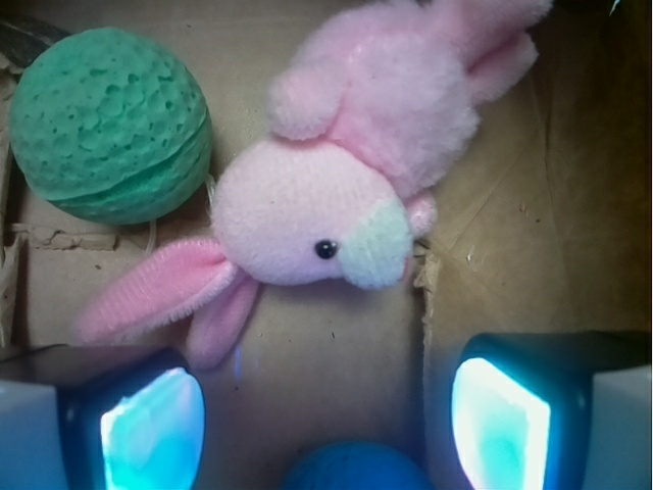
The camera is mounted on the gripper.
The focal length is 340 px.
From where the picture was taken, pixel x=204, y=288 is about 2.7in away.
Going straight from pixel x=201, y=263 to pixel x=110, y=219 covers 0.8in.
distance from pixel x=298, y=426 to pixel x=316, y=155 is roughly 2.7in
